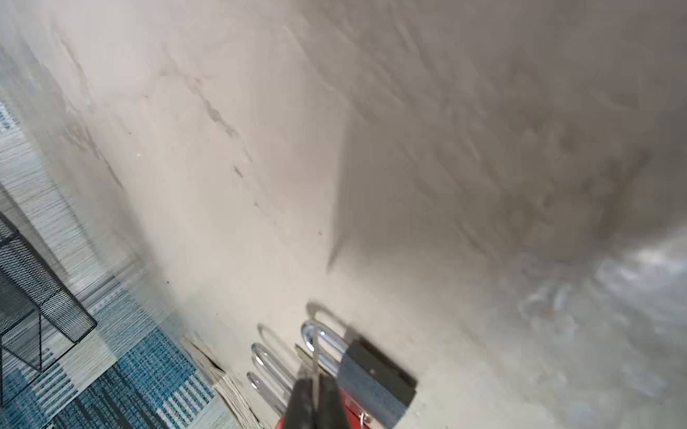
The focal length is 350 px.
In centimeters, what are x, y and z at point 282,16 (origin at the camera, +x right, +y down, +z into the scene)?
(-1.4, -4.2, 7.7)

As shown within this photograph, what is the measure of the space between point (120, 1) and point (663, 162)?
15.1 centimetres

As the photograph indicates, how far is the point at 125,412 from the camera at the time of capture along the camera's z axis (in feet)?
2.312

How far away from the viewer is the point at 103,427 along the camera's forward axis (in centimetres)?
68.3

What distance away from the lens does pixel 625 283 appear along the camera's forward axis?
0.066 m

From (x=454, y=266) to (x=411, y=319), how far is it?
32 millimetres

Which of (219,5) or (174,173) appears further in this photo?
(174,173)

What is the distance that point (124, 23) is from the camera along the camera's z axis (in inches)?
4.79

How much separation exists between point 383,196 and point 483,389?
65 mm

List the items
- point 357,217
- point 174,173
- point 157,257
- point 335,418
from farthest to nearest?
1. point 157,257
2. point 174,173
3. point 357,217
4. point 335,418

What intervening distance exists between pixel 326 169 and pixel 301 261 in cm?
5.0

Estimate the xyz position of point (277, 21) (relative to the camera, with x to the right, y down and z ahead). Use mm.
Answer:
(-15, -42, 79)

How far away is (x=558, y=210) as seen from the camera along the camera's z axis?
0.216 ft

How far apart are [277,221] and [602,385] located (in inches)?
3.96

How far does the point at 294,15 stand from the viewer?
75 mm

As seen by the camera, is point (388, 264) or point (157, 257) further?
point (157, 257)

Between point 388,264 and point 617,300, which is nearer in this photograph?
point 617,300

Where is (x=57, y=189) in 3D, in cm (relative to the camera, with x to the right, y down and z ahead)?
(-52.2, -4.2, 59.9)

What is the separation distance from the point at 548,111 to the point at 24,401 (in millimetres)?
996

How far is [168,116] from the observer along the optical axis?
141 millimetres

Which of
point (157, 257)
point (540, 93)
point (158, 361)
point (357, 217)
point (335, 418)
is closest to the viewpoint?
point (540, 93)

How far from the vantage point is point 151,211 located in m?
0.243

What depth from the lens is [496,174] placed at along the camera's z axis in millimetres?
69
